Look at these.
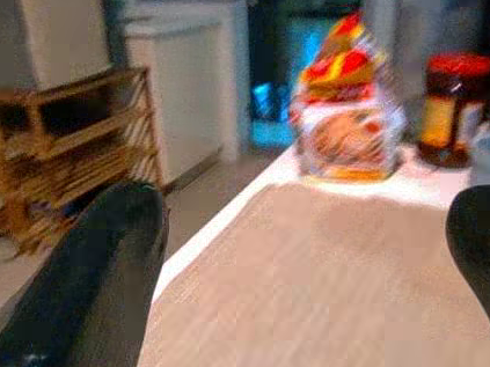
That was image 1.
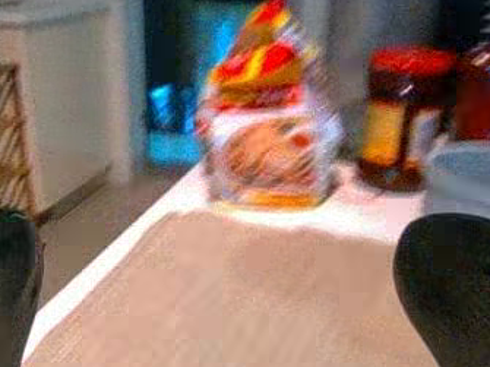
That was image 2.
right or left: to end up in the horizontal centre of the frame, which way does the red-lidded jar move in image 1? Left
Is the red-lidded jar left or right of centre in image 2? Right
